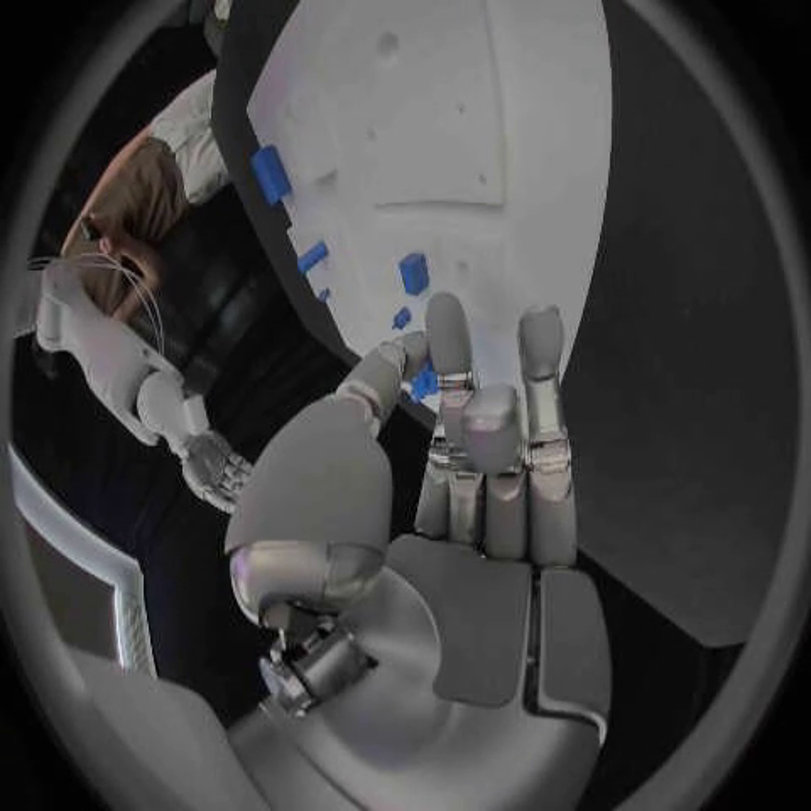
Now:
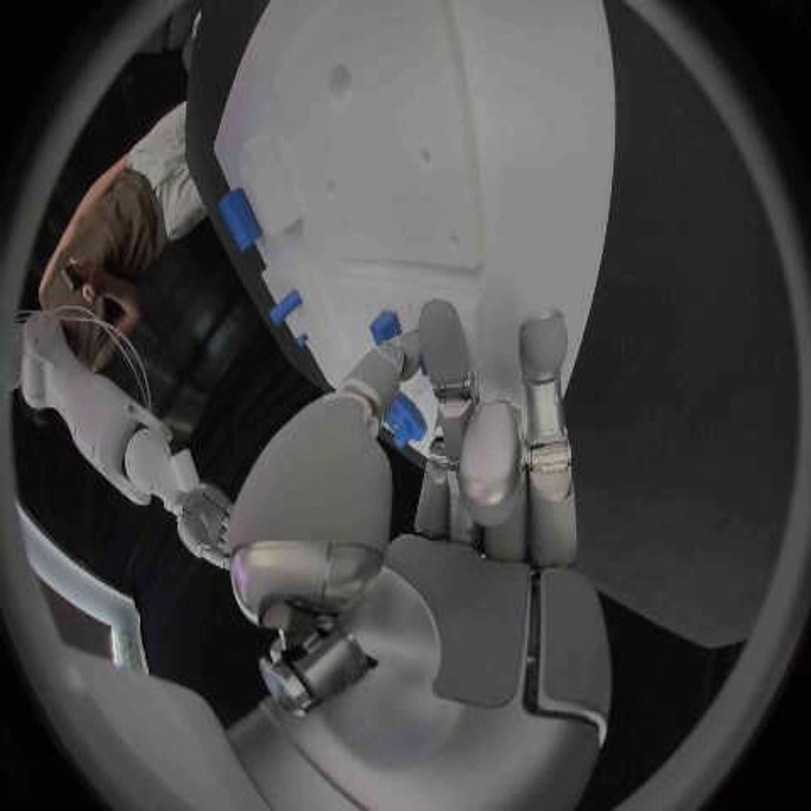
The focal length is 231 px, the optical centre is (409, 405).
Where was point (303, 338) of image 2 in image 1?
[323, 294]
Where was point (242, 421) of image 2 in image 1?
[254, 387]
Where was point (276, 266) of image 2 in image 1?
[304, 218]
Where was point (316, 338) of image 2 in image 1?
[337, 291]
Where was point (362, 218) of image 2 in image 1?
[398, 164]
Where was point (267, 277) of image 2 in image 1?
[293, 233]
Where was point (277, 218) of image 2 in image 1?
[312, 169]
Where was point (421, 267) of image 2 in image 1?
[450, 210]
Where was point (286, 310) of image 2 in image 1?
[309, 262]
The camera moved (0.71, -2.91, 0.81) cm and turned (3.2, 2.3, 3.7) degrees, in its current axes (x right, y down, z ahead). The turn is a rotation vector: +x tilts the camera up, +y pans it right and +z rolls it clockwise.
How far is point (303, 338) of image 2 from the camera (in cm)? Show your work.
In image 1: (323, 294)
Lens distortion: too large to triangulate
Depth ≈ 29.1 cm
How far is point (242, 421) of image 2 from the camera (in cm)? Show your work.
In image 1: (254, 387)
Lens distortion: too large to triangulate
Depth ≈ 107.3 cm
